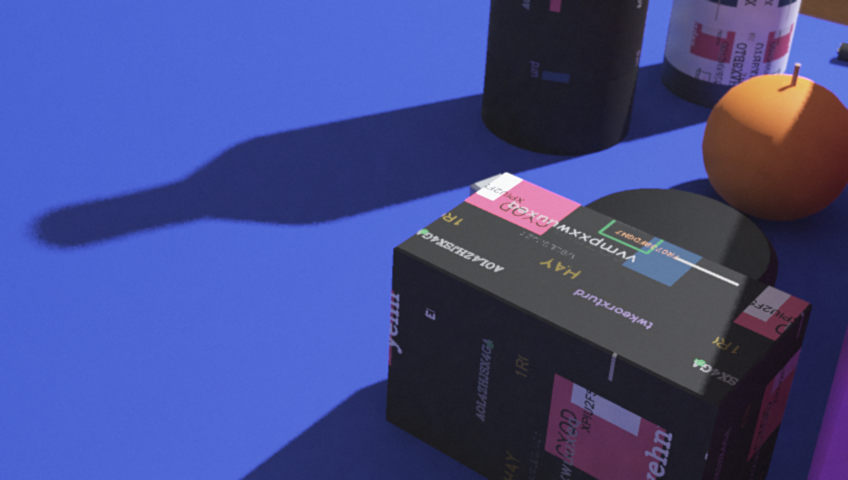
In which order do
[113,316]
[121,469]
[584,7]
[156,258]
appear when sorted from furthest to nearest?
[584,7], [156,258], [113,316], [121,469]

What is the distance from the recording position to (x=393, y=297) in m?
0.44

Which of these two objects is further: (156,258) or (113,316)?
(156,258)

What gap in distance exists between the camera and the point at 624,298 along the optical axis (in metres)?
0.41

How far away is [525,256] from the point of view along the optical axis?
429 mm

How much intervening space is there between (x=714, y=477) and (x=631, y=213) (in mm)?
157

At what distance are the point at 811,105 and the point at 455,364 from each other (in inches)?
8.86

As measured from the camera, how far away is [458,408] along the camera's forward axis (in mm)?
445

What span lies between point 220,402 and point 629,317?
0.16m

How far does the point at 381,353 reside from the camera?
1.661 ft

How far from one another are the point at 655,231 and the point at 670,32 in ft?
0.67

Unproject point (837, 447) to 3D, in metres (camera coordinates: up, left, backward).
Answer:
(-0.044, -0.088, -0.279)

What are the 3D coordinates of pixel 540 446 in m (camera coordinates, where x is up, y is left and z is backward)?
(-0.067, -0.038, -0.427)

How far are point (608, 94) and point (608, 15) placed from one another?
0.139ft

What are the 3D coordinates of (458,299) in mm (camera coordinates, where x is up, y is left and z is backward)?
(-19, -11, -422)

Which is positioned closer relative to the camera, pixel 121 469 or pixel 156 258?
pixel 121 469

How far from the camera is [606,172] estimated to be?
0.63 metres

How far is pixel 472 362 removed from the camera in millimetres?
431

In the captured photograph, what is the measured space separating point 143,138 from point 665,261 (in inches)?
11.83

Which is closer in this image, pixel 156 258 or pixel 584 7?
pixel 156 258

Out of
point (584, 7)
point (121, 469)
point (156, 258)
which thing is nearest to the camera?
point (121, 469)

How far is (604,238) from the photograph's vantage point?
0.44 m

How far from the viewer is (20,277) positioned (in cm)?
53.6
